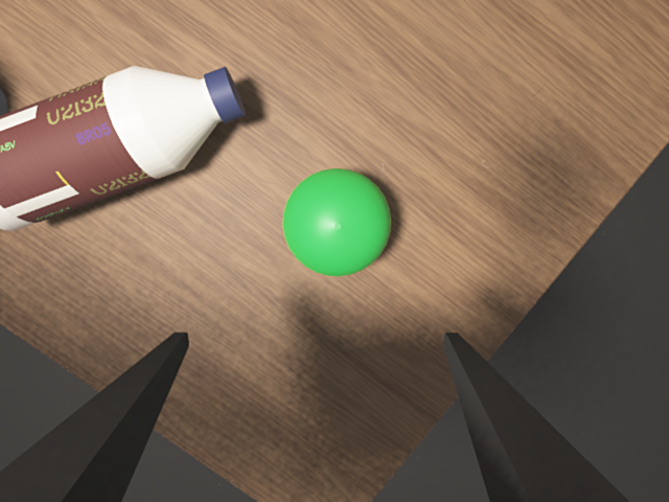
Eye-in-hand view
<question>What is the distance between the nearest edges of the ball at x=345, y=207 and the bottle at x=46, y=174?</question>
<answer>About 5.3 cm</answer>
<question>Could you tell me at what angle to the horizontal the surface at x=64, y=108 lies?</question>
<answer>About 30 degrees</answer>
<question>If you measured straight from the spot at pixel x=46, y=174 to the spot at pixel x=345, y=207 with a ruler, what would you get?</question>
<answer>About 16.6 cm</answer>
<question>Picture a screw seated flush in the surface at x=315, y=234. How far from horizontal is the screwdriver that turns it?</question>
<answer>About 66 degrees</answer>
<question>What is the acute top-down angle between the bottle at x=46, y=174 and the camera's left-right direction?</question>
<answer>About 20 degrees</answer>
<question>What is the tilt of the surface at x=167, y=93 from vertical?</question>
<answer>About 56 degrees</answer>
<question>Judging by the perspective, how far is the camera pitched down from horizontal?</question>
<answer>About 83 degrees</answer>
